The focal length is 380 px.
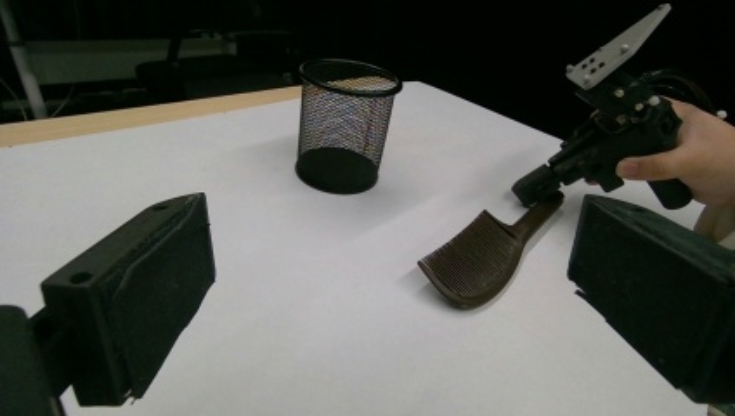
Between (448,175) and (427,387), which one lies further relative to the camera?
(448,175)

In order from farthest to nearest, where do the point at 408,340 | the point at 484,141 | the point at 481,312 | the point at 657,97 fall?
1. the point at 484,141
2. the point at 657,97
3. the point at 481,312
4. the point at 408,340

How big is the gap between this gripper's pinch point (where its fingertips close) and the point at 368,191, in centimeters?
25.2

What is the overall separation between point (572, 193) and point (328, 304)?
1.097ft

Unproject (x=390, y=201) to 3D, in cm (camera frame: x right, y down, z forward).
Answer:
(2.2, -0.6, 35.5)

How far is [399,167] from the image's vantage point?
0.414 meters

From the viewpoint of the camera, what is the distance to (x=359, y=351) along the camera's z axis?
22.0cm

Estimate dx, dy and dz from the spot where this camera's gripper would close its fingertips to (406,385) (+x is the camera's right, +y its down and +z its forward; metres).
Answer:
(0.012, 0.096, 0.095)

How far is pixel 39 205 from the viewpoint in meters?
0.274

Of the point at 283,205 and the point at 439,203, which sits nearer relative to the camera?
the point at 283,205

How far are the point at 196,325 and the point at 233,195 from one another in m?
0.135

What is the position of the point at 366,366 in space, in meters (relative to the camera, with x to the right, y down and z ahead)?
(0.000, 0.090, 0.212)

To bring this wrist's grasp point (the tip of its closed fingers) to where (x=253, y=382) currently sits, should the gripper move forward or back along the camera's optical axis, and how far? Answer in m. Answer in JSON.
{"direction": "forward", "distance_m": 0.083}

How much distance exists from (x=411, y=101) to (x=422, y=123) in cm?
9.6

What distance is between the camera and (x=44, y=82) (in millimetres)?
1332

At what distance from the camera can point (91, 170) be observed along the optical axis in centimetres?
31.8

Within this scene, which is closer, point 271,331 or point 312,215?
point 271,331

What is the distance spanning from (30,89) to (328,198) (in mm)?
1510

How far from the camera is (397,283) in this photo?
0.270m

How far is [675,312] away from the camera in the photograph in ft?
0.224

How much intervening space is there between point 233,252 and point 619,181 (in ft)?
1.098

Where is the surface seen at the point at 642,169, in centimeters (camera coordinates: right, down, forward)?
(22.8, -3.2, 30.9)

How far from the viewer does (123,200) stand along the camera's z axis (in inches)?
11.60

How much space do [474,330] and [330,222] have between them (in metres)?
0.139

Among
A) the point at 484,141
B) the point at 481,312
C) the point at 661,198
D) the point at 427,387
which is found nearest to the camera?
the point at 427,387

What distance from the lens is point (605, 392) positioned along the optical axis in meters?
0.224

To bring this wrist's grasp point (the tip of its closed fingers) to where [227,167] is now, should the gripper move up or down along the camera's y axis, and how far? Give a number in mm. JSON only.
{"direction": "up", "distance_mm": 41}
